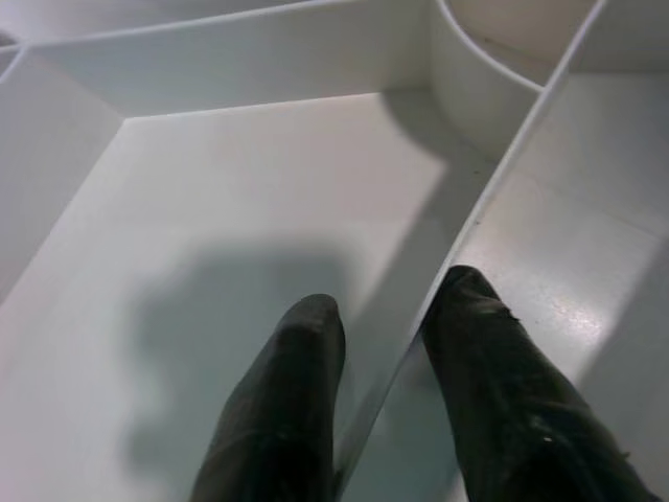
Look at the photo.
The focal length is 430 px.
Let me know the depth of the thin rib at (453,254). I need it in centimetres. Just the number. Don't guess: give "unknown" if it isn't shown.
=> 9.6
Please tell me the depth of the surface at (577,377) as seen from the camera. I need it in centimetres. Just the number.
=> 10.2
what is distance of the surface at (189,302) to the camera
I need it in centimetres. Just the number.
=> 13.7
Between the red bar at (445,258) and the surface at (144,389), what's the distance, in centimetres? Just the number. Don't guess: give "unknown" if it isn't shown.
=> unknown
